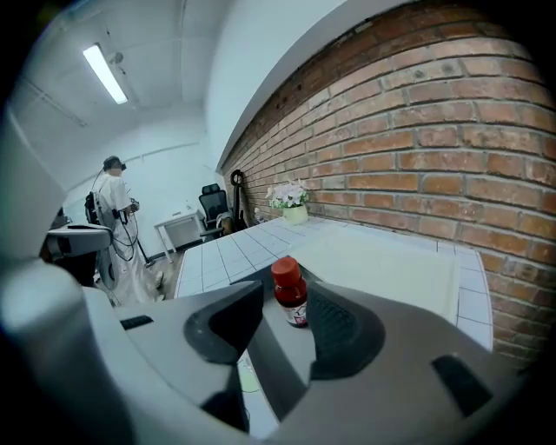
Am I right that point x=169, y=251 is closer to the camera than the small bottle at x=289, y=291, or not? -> no
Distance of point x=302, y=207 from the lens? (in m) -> 0.570 m
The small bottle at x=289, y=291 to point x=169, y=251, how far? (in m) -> 3.362 m
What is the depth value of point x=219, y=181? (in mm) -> 2703 mm
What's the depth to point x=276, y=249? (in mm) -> 396 mm
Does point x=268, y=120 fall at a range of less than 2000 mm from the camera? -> yes
